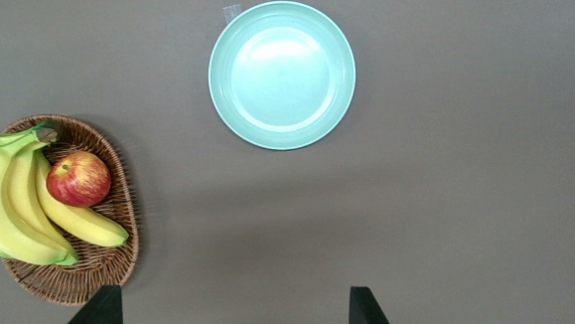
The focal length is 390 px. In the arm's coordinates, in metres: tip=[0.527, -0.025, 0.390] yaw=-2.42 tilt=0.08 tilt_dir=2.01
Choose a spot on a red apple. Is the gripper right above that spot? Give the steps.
Red apple: pixel (78, 180)
Where the gripper would land: (260, 148)
Error right in the picture ≈ -0.230 m
Error up in the picture ≈ -0.023 m
Picture right, in the arm's axes = (cos(yaw), sin(yaw)) = (cos(-2.42), sin(-2.42)) = (-0.751, -0.661)
Picture up, in the arm's axes = (-sin(yaw), cos(yaw)) = (0.661, -0.751)
Move = error right × picture right + error up × picture up = -0.230 × (-0.751, -0.661) + (-0.023) × (0.661, -0.751) = (0.158, 0.169) m
Goal = tip + move = (0.527, -0.025) + (0.158, 0.169) = (0.685, 0.144) m
Distance to move = √(0.158² + 0.169²) = 0.231 m
Lined up (within 0.02 m)? 0.231 ≥ 0.02, so no
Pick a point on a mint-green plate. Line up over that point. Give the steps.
Mint-green plate: pixel (283, 76)
Where the gripper would land: (260, 148)
Error right in the picture ≈ 0.035 m
Error up in the picture ≈ 0.101 m
Picture right, in the arm's axes = (cos(yaw), sin(yaw)) = (cos(-2.42), sin(-2.42)) = (-0.751, -0.661)
Picture up, in the arm's axes = (-sin(yaw), cos(yaw)) = (0.661, -0.751)
Move = error right × picture right + error up × picture up = 0.035 × (-0.751, -0.661) + 0.101 × (0.661, -0.751) = (0.040, -0.099) m
Goal = tip + move = (0.527, -0.025) + (0.040, -0.099) = (0.567, -0.124) m
Distance to move = √(0.040² + (-0.099)²) = 0.107 m
Lined up before the move (within 0.02 m)? 0.107 ≥ 0.02, so no
